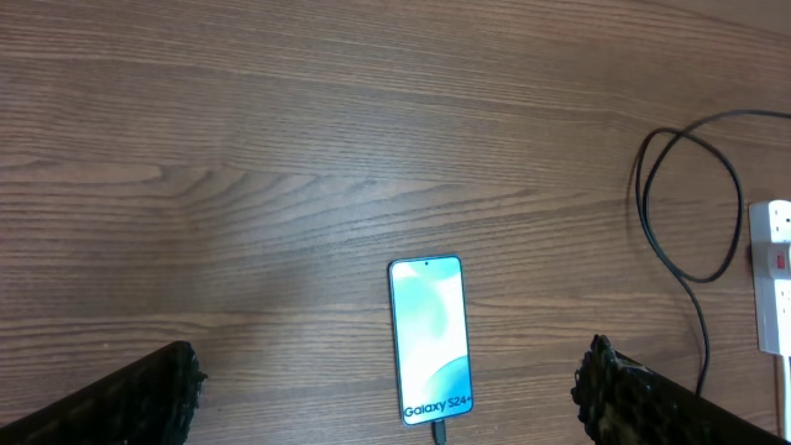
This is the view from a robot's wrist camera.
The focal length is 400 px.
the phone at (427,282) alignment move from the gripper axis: 3.1 cm to the right and 15.4 cm down
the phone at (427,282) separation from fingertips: 30.3 cm
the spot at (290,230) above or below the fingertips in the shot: above
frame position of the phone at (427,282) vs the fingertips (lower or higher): higher
